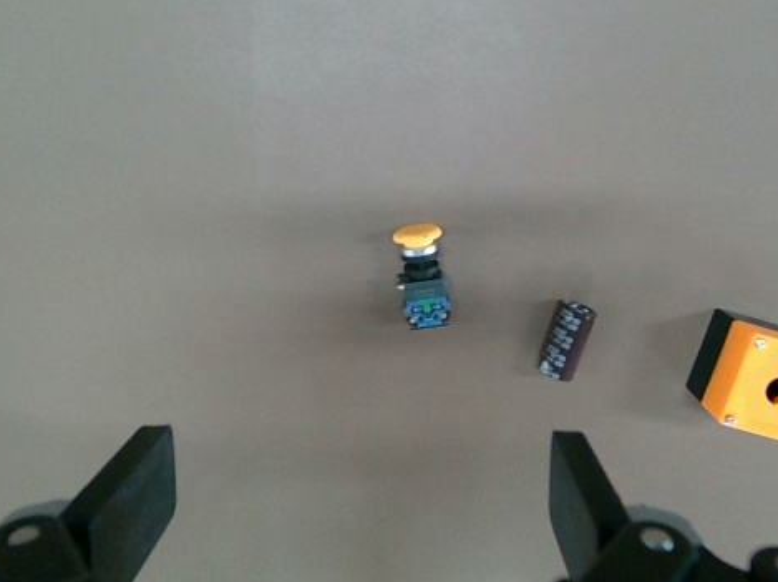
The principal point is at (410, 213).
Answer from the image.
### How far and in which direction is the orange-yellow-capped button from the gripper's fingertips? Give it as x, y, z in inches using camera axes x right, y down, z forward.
(0.7, -0.6, 13.8)

